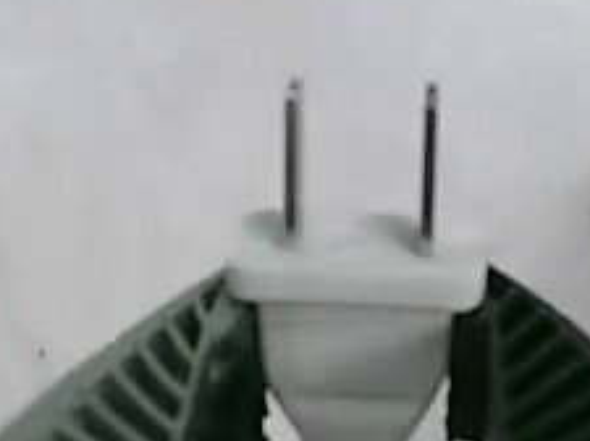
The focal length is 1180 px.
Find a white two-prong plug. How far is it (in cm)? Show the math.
Pixel: (357, 300)
Edges: (229, 282), (447, 357)
Span in pixels = √((447 - 229)² + (357 - 282)²) = 231 px
Physical span ≈ 2.3 cm
Distance = focal length × physical span / span in pixels = 1180 × 2.3 / 231 = 11.7 cm
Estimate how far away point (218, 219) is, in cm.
29.3
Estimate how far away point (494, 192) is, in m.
0.297
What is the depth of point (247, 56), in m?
0.300
